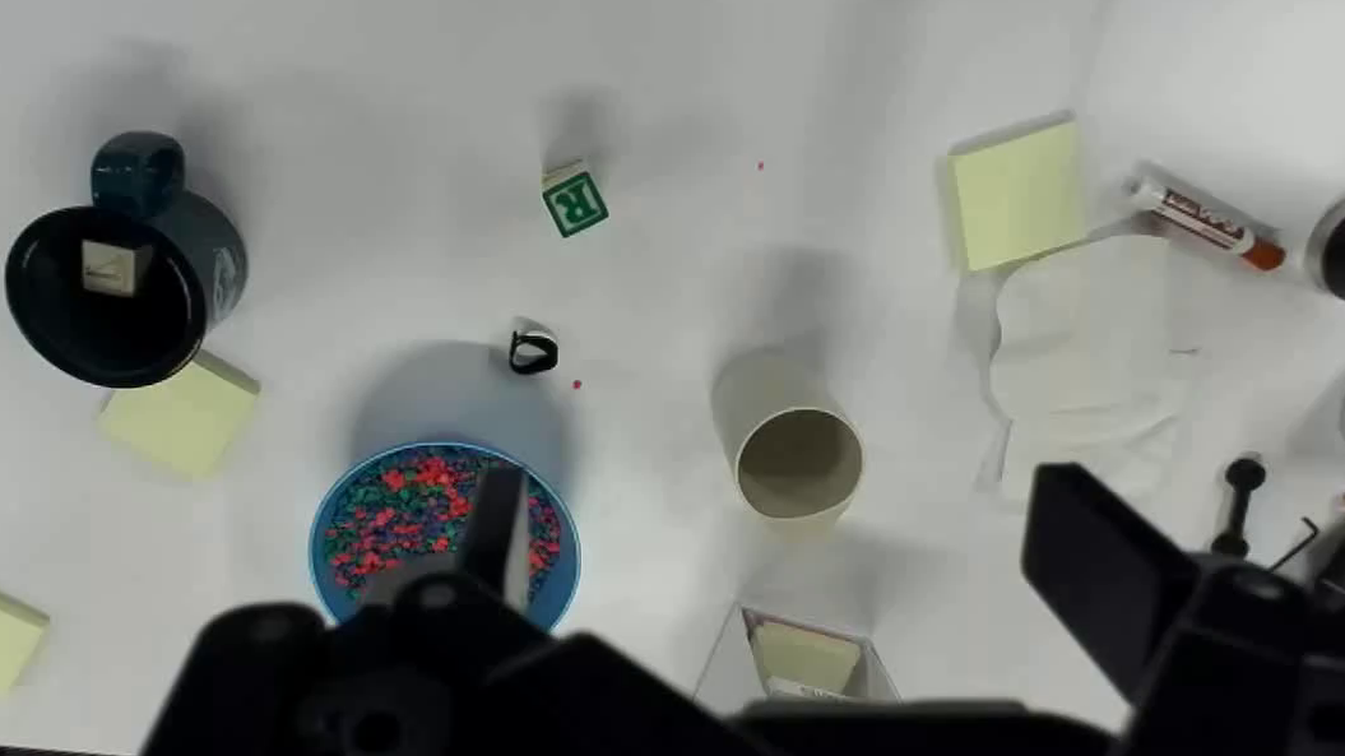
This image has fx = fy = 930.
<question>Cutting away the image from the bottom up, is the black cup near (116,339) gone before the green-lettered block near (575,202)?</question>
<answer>yes</answer>
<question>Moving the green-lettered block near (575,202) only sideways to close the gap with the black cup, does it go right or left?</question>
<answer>left</answer>
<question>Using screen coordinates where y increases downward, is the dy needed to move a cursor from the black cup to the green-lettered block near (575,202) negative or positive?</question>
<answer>negative</answer>
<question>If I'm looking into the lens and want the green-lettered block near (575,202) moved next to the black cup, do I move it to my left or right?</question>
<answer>right</answer>
